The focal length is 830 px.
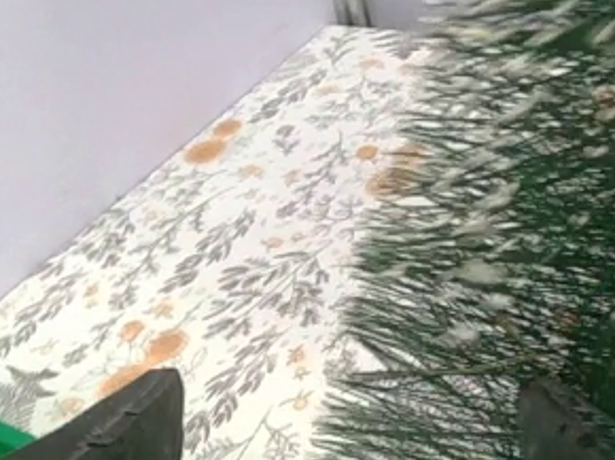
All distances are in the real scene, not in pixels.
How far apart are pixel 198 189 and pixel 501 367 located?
61.8 cm

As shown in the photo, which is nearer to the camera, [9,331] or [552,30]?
[552,30]

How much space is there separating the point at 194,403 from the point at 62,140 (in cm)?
28.1

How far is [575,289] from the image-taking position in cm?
12.8

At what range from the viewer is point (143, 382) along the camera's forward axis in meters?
0.139

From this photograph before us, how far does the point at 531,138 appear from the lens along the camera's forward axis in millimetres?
124

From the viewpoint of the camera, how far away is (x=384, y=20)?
94.5 cm

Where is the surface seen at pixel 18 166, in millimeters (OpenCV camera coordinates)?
(-228, -49, 672)

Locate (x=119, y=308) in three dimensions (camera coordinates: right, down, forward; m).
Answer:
(-0.141, 0.060, 0.632)

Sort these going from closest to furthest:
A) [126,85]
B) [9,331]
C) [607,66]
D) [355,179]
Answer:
[607,66] < [9,331] < [355,179] < [126,85]

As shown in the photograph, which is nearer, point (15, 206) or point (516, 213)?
point (516, 213)

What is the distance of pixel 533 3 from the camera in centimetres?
11.9

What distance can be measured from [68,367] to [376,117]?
35.1 cm

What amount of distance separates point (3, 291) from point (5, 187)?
0.279 feet

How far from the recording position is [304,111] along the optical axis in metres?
0.804

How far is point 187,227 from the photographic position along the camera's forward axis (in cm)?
69.6

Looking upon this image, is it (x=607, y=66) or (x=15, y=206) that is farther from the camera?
(x=15, y=206)

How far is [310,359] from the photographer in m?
0.536

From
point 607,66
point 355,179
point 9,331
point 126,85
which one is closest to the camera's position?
point 607,66

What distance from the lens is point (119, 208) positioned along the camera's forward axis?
74.8cm

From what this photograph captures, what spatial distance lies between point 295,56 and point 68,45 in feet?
0.938

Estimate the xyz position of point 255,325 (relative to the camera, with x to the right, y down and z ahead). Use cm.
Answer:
(-3.5, 6.7, 57.7)

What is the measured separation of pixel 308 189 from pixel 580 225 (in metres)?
0.572
